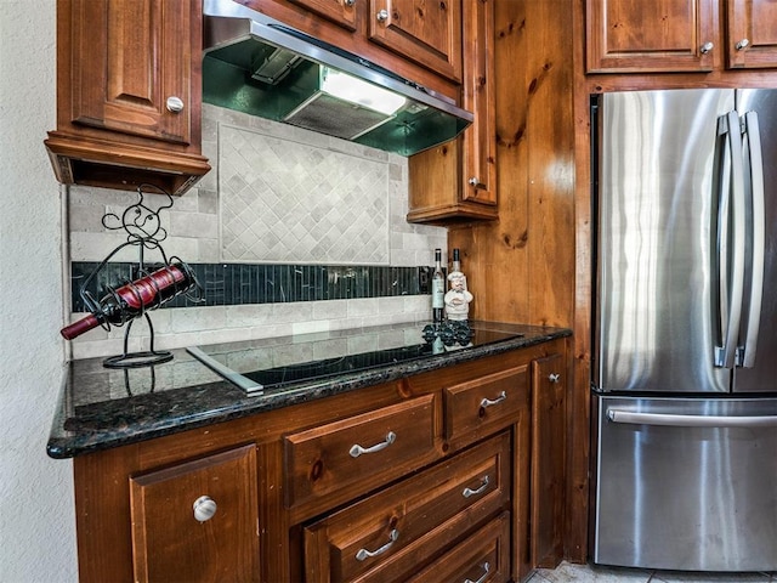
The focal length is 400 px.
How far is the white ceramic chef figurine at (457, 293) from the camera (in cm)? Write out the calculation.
Edge pixels: (461, 272), (453, 321)
Real size ≈ 23.3 cm
Size in pixels = √((461 - 453)² + (321 - 272)²) = 50 px
Depth = focal length · real size / size in pixels = 400 · 23.3 / 50 = 186.4 cm
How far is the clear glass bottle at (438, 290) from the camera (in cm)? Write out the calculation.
Edge pixels: (438, 248), (438, 323)
Real size ≈ 36.3 cm
Size in pixels = 323 - 248 = 75 px
Depth = focal length · real size / size in pixels = 400 · 36.3 / 75 = 193.6 cm
